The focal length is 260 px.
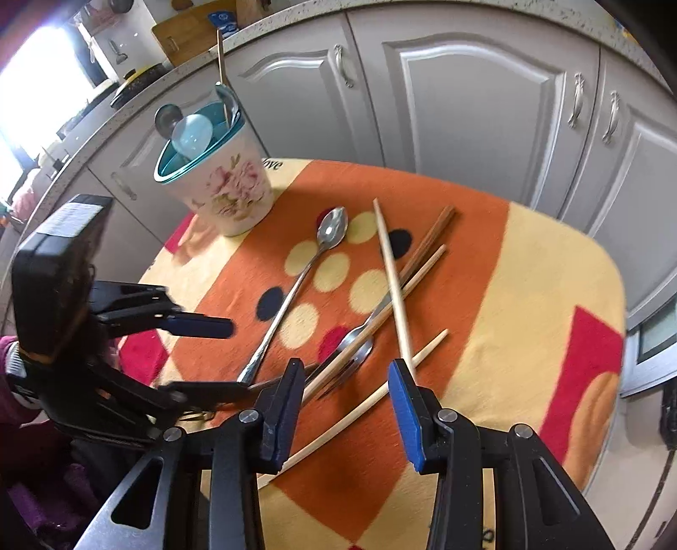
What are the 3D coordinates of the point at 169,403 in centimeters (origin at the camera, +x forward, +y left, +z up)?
(11.3, 9.5, -5.7)

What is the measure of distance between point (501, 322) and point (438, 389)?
0.072 m

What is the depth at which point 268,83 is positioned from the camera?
49.8cm

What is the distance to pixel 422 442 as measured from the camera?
0.226ft

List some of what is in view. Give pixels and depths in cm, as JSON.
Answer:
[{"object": "spoon", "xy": [332, 228], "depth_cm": 24.5}, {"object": "floral utensil cup", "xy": [224, 181], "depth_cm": 22.7}, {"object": "steel fork", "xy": [365, 348], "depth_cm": 19.2}]

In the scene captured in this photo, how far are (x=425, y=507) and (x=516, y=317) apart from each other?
155 millimetres

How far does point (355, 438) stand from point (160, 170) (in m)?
0.340

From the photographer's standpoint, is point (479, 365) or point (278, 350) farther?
point (278, 350)

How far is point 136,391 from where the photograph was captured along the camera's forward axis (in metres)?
0.104

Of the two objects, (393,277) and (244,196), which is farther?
(244,196)

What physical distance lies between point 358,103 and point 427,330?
53.9 cm

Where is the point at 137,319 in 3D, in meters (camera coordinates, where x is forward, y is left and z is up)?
(0.145, 0.146, -0.014)

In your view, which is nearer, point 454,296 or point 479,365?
point 479,365

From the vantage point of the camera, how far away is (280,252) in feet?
0.863

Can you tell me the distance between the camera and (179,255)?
12.69 inches

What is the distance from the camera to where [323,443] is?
0.543 ft

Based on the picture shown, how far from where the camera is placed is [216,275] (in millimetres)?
277

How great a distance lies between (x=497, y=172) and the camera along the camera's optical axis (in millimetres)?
427
